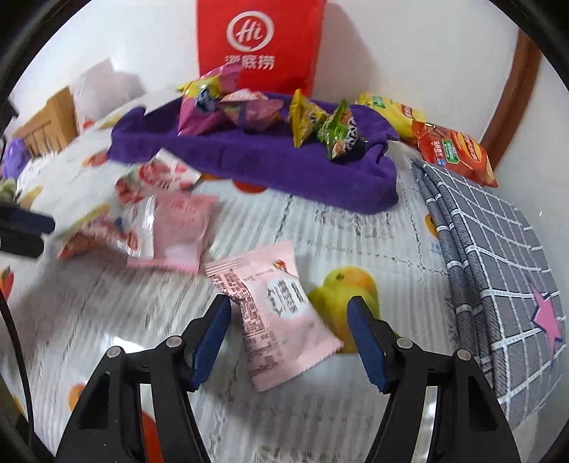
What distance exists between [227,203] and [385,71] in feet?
1.51

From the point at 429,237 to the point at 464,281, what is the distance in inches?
2.40

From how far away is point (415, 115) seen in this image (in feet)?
1.11

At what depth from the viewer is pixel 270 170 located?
0.18 meters

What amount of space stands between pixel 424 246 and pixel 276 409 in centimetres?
17.9

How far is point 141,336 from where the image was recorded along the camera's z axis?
104mm

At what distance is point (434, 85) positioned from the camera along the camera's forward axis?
12.53 inches

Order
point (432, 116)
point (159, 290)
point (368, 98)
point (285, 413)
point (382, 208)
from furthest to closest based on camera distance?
1. point (432, 116)
2. point (368, 98)
3. point (382, 208)
4. point (159, 290)
5. point (285, 413)

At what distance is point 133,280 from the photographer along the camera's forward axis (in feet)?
0.41

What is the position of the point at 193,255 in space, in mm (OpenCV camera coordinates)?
(-65, 9, 138)

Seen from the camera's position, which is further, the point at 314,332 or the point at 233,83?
the point at 233,83

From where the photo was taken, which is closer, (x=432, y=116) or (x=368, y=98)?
(x=368, y=98)

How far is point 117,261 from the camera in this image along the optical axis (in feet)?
0.44

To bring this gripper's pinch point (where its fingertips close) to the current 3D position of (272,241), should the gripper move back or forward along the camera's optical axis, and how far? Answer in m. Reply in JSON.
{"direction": "forward", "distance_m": 0.034}

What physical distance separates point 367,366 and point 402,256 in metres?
0.12

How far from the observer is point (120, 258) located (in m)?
0.14

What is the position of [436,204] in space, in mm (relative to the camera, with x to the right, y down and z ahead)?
(163, -41, 199)

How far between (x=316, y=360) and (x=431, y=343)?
8.8 cm

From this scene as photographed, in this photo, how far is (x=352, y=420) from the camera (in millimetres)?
89

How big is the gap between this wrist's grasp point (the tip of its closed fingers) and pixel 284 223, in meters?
0.07

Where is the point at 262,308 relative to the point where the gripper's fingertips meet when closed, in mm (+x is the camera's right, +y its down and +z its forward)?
(-15, -1, -15)

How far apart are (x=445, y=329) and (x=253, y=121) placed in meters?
0.29

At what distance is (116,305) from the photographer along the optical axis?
0.11 meters

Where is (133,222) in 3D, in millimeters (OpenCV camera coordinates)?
(-100, -13, 116)

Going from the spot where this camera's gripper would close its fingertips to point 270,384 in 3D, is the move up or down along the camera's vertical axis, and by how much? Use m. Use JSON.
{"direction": "down", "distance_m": 0.040}

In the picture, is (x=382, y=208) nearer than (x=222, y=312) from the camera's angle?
No

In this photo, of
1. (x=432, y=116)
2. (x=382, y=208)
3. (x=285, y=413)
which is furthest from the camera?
(x=432, y=116)
